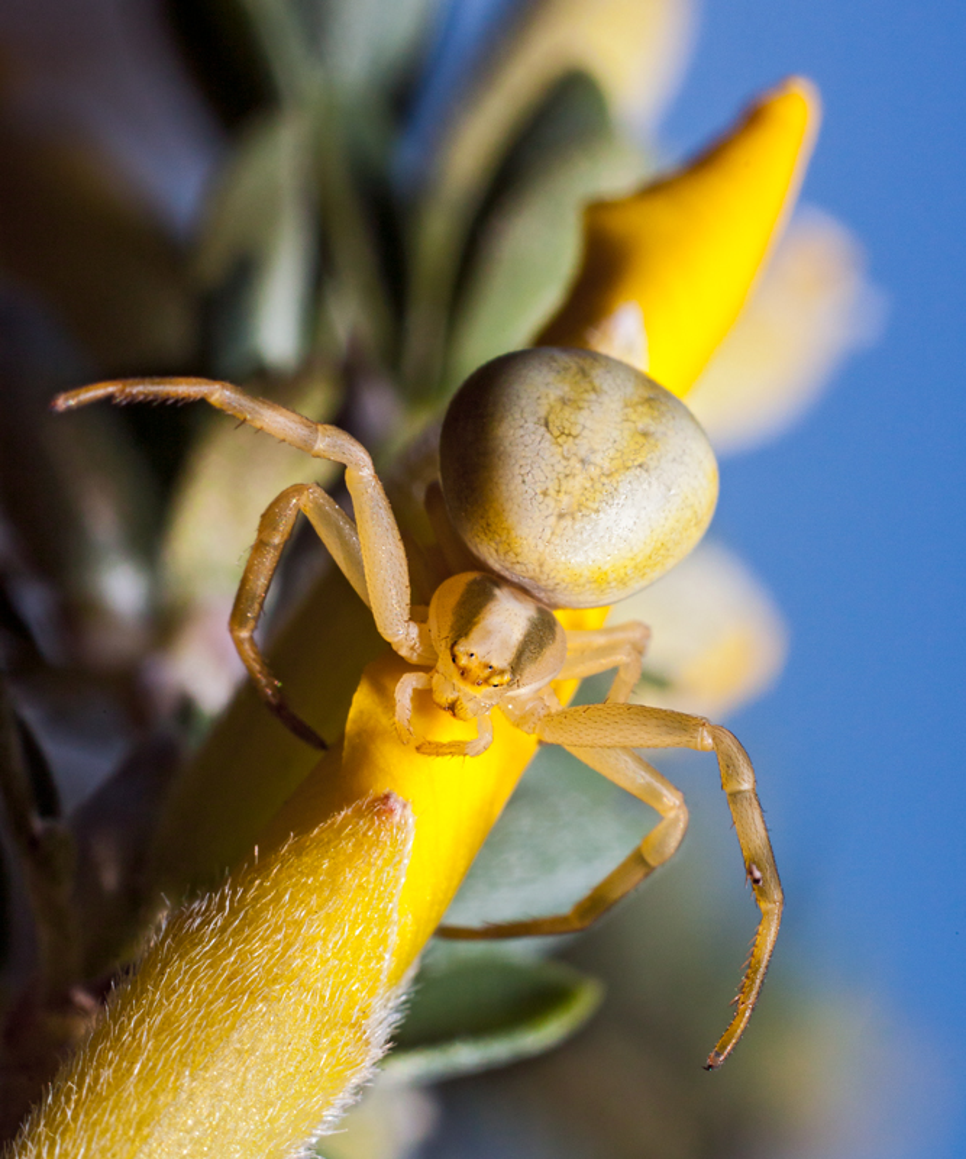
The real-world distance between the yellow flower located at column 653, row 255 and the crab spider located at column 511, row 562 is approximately 0.3 inches.
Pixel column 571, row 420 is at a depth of 1.2 inches.
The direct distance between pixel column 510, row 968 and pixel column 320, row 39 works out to 1.0 inches.
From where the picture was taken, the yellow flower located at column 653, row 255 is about 1.4 inches away.
